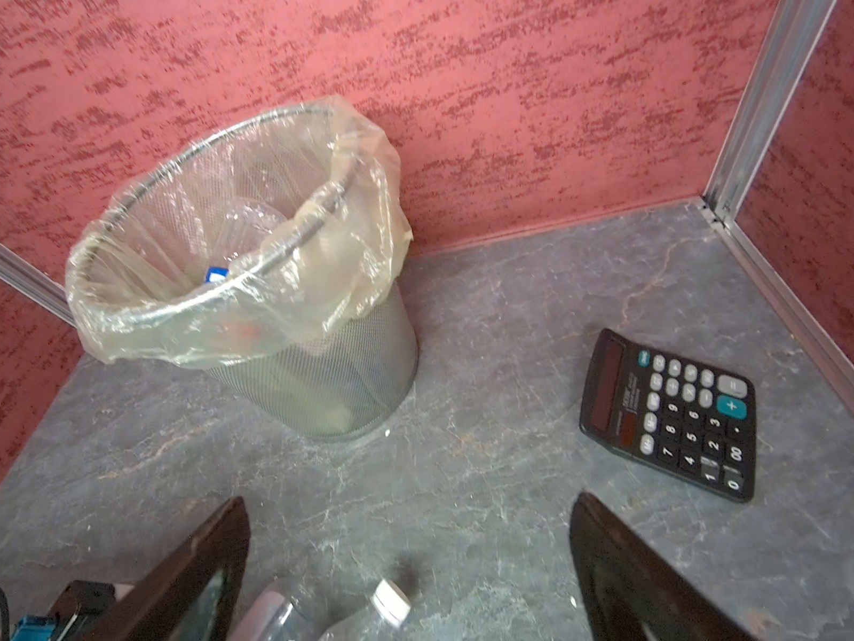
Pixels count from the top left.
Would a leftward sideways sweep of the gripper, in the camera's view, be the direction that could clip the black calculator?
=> No.
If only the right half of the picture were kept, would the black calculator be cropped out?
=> No.
